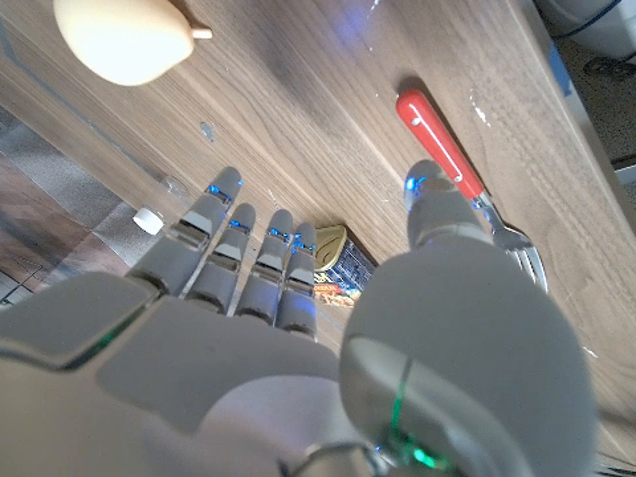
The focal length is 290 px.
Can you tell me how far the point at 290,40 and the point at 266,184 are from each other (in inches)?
6.34

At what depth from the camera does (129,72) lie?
20.7cm

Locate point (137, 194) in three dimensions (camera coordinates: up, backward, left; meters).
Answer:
(0.082, -0.577, 0.365)

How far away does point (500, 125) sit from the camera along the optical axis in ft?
0.60

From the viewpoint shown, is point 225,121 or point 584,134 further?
point 225,121

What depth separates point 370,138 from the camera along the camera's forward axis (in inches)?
9.11

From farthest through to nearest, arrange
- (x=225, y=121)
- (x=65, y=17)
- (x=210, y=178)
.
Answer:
(x=210, y=178) → (x=225, y=121) → (x=65, y=17)

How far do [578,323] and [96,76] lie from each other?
561mm

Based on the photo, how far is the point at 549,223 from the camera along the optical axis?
217 mm

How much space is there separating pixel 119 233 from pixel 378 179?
63.6 cm

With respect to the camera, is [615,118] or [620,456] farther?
[615,118]

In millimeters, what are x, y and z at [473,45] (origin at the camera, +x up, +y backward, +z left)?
(93, -160, -81)

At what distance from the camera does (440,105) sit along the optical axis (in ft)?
0.62

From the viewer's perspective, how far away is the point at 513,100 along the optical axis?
17.1 cm

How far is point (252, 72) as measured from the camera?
23.4 cm

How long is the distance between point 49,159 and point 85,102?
318mm

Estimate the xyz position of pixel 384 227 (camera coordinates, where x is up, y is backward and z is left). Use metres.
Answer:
(0.010, -0.304, -0.068)

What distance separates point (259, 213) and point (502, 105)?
30.1 cm

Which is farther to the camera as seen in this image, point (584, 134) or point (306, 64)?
point (306, 64)

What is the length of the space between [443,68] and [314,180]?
150mm

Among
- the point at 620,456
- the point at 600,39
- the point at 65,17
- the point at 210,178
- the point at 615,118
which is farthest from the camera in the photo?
the point at 615,118

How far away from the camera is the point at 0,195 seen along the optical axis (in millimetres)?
551

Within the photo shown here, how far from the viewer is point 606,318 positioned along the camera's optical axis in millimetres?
261
